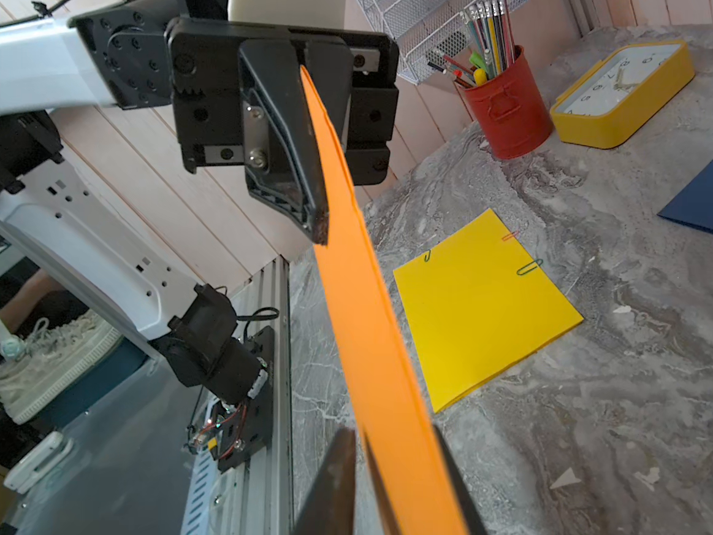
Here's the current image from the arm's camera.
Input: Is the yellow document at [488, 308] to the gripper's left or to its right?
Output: right
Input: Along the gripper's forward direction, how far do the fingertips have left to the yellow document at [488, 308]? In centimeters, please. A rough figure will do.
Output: 27
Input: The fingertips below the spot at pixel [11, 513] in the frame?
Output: no
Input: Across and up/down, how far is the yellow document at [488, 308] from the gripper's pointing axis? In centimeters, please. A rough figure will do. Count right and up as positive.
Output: 10, -18
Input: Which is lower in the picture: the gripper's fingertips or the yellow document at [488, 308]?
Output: the gripper's fingertips
